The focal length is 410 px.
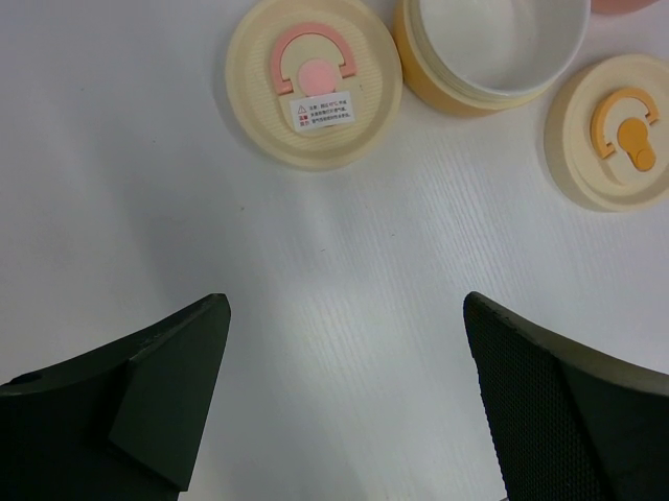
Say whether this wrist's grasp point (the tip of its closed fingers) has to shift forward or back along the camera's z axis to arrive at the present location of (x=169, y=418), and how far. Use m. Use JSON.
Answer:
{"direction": "back", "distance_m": 0.047}

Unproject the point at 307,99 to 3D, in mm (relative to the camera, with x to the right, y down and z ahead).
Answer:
(-21, -97, 261)

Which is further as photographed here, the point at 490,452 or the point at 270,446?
the point at 490,452

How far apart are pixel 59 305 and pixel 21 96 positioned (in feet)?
0.437

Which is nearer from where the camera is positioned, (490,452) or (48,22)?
(48,22)

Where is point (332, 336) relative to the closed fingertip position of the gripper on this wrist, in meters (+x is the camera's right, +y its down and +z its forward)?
(-0.006, 0.043, 0.149)

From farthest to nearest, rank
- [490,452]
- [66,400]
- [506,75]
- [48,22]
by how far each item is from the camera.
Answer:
1. [490,452]
2. [506,75]
3. [48,22]
4. [66,400]

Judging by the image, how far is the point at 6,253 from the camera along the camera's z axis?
25.8cm

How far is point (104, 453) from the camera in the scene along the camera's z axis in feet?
0.248

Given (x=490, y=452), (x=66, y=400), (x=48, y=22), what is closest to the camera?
(x=66, y=400)

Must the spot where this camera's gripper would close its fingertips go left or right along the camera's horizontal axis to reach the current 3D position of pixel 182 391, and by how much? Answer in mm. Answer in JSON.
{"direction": "left", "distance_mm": 43}

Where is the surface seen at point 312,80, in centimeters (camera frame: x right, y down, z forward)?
(-1.8, -10.9, 26.1)

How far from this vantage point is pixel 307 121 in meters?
0.263

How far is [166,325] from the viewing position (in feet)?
0.362

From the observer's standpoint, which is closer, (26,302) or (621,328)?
(26,302)

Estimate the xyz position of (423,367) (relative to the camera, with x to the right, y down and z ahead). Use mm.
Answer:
(64, 89, 312)

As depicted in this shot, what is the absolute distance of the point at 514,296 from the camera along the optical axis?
0.318m

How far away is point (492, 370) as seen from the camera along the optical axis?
0.120 meters

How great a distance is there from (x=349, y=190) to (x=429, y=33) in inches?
4.28

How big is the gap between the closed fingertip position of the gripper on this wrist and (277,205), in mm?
149

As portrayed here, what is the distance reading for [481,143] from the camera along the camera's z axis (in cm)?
30.0

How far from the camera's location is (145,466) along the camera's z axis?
0.295ft

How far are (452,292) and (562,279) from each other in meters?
0.094

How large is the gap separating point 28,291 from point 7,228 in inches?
1.67

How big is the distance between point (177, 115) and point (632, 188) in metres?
0.335

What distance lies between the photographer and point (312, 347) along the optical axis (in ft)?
0.972

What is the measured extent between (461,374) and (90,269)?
27.7 cm
